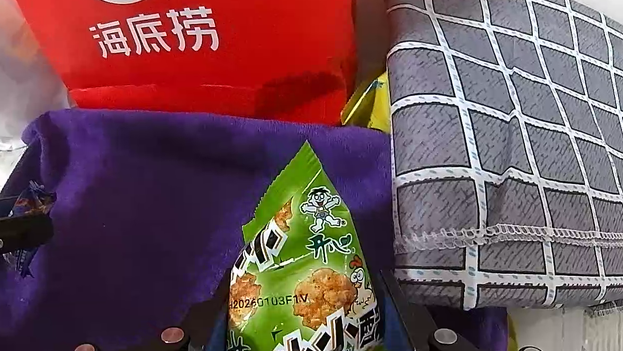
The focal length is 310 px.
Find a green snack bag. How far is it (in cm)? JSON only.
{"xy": [304, 348], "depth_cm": 8.3}
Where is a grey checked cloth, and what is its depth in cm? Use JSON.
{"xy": [543, 180], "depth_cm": 11.9}
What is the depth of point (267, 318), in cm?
8.6
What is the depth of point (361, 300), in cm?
9.0
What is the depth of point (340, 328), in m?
0.087
